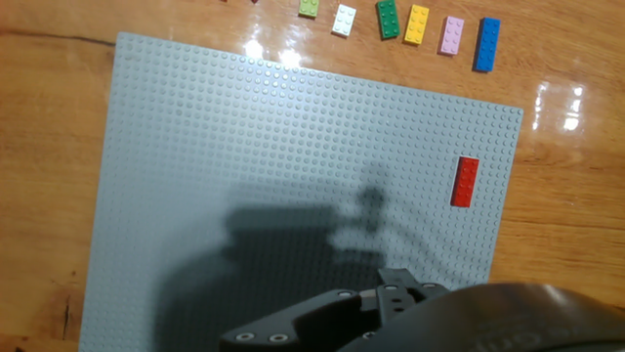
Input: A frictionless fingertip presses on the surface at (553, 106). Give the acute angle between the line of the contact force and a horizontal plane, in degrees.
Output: 90°
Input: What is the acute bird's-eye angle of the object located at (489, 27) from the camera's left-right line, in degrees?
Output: 84°
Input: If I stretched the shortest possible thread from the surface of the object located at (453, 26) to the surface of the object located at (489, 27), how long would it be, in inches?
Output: 0.7 inches
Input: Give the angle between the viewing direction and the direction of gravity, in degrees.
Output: 9°
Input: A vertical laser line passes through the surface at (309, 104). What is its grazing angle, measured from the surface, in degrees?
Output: 89°
